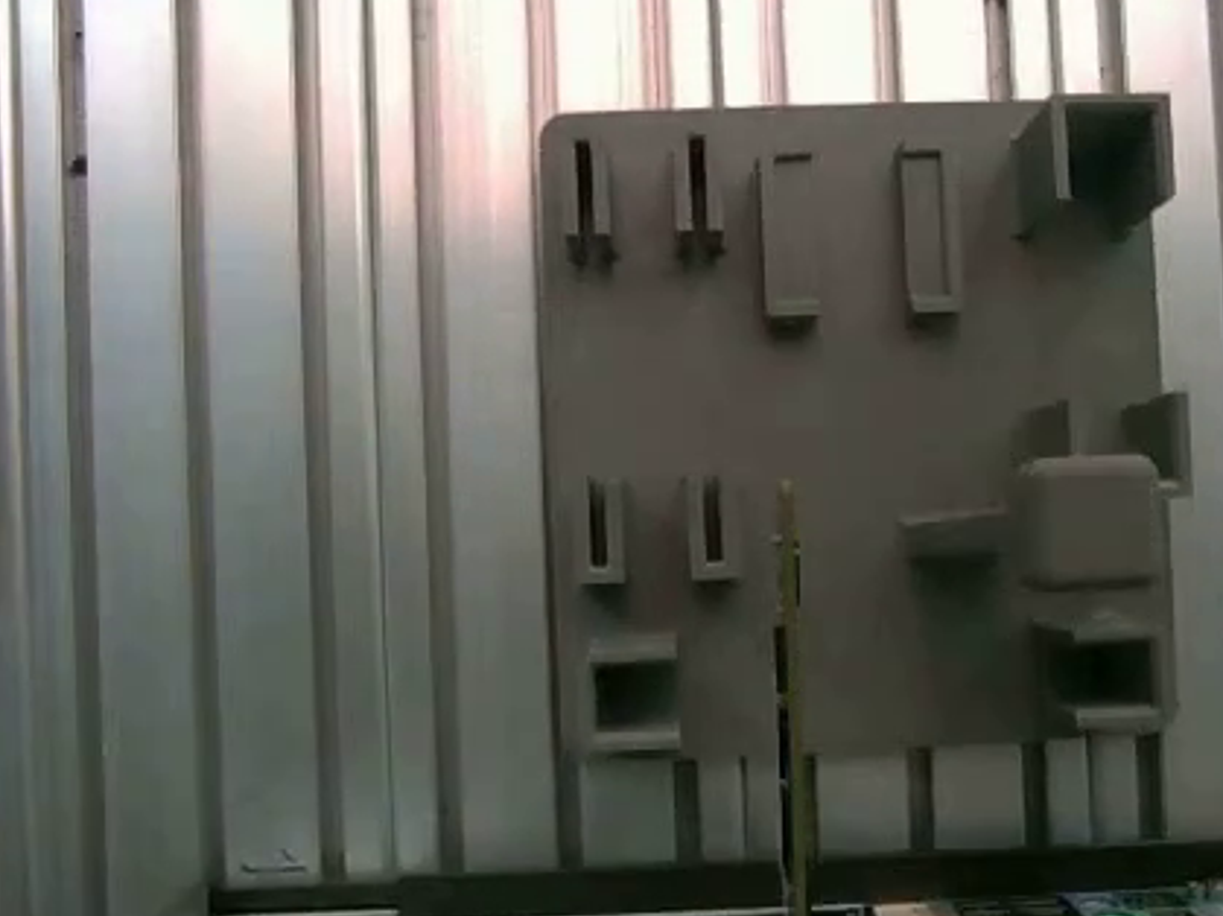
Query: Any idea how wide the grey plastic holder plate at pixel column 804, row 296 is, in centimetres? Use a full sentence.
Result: Edge to edge, the grey plastic holder plate at pixel column 804, row 296 spans 20.1 centimetres.
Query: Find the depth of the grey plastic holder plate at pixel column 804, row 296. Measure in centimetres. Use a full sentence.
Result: The estimated depth of the grey plastic holder plate at pixel column 804, row 296 from the camera is 37.9 centimetres.
